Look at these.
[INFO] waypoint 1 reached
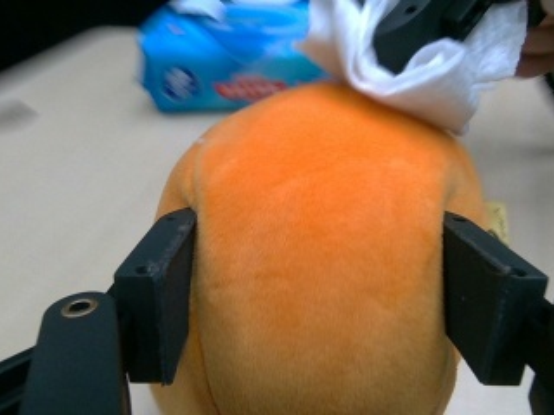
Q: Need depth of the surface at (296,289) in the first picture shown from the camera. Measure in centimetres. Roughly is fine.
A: 8 centimetres
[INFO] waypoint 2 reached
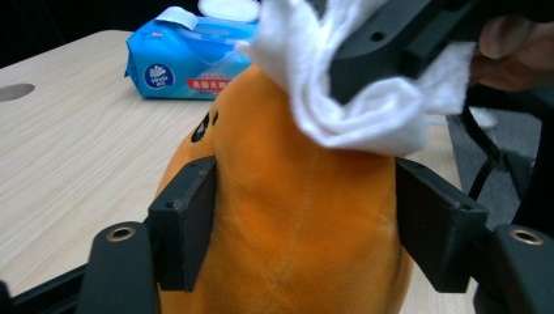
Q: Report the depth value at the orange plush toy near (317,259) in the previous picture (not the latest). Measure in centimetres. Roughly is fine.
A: 8 centimetres
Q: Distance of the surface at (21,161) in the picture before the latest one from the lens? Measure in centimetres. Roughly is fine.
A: 32 centimetres
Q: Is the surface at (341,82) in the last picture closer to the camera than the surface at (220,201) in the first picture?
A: yes
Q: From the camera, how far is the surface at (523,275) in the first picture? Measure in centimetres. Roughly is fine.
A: 7 centimetres
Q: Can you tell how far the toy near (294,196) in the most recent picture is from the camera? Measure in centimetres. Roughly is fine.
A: 8 centimetres
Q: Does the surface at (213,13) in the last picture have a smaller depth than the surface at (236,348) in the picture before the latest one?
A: no
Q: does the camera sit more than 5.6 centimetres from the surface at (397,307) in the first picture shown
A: yes
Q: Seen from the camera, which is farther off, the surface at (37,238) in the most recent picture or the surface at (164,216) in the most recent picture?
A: the surface at (37,238) in the most recent picture
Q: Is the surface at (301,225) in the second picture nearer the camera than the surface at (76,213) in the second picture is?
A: yes
